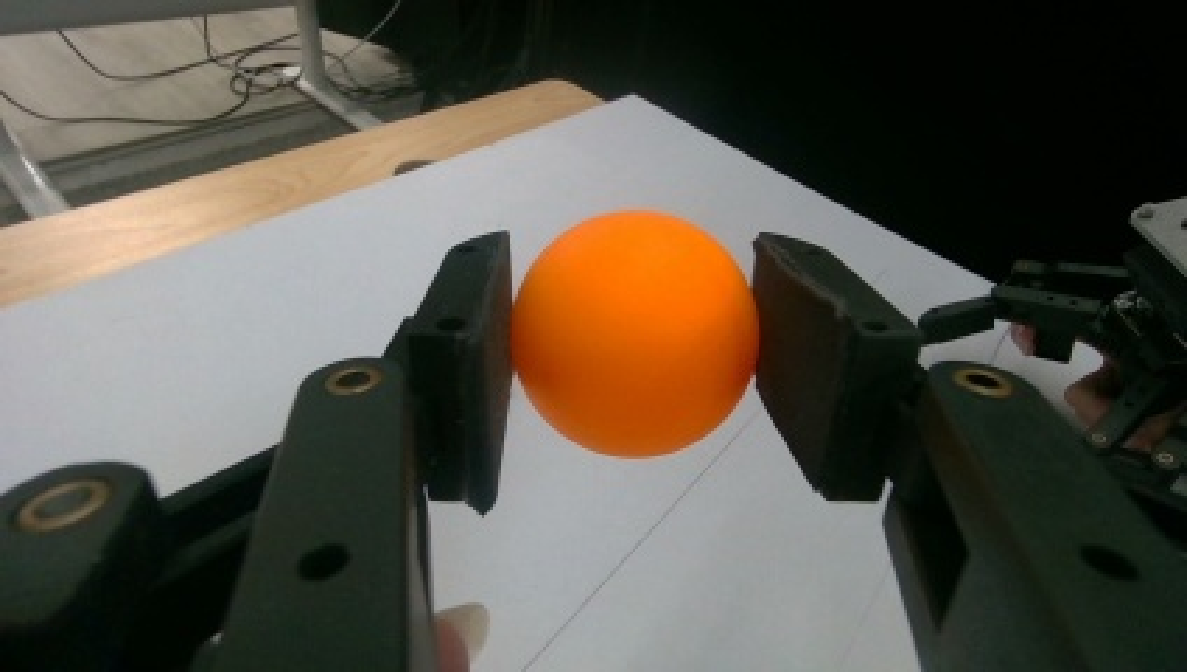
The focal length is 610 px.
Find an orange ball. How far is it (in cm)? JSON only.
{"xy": [636, 315], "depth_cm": 9.3}
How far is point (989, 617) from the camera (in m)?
0.058
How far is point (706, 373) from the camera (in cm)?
9.6
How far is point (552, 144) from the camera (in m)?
0.523
